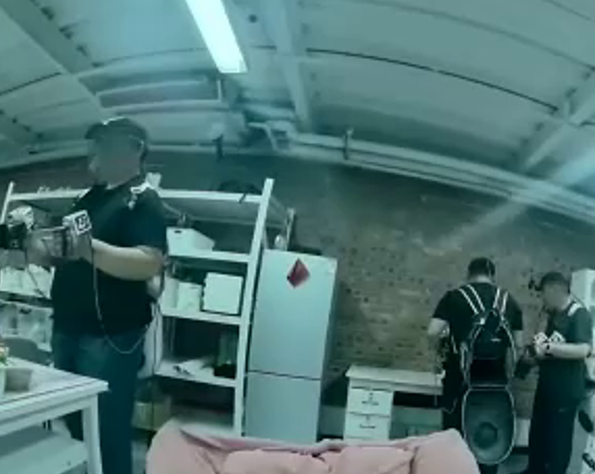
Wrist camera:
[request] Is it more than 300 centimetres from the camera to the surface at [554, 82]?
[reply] No.
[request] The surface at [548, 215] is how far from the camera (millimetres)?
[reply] About 2626 millimetres.
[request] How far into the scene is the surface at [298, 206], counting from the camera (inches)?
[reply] About 123.6 inches.
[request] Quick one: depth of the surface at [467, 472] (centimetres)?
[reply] About 44.9 centimetres.
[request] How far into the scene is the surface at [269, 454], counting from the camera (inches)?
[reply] About 20.4 inches.
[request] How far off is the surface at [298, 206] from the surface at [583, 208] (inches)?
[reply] About 110.6 inches.
